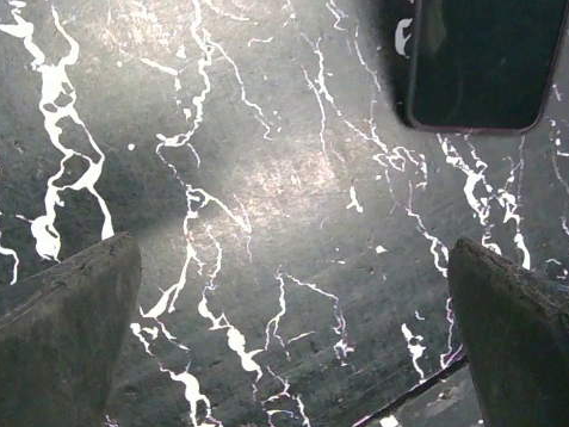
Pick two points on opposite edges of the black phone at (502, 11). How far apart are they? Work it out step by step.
Physical size: about 7.3 cm
Edges: (415, 4), (565, 16)
Size in pixels = sqrt((565 - 415)^2 + (16 - 4)^2) = 150 px
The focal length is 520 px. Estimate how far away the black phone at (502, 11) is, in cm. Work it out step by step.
Distance from the camera = focal length * physical size / size in pixels = 520 * 7.3 / 150 = 25.3 cm
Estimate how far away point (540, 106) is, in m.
0.28
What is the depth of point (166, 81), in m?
0.25
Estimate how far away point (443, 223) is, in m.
0.32
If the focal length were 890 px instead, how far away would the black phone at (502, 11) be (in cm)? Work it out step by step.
Distance from the camera = focal length * physical size / size in pixels = 890 * 7.3 / 150 = 43.3 cm
